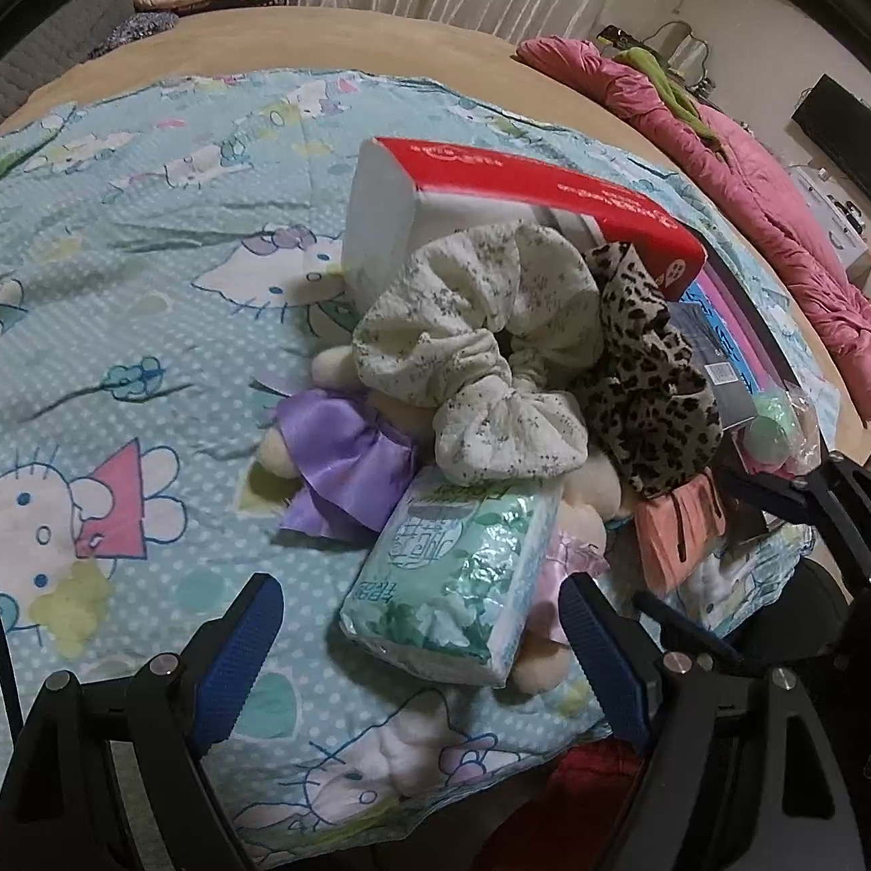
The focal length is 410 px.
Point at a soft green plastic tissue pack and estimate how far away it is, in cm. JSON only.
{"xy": [440, 596], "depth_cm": 10.4}
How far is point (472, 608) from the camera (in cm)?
10.1
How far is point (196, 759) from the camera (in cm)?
5.0
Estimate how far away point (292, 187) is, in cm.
22.1
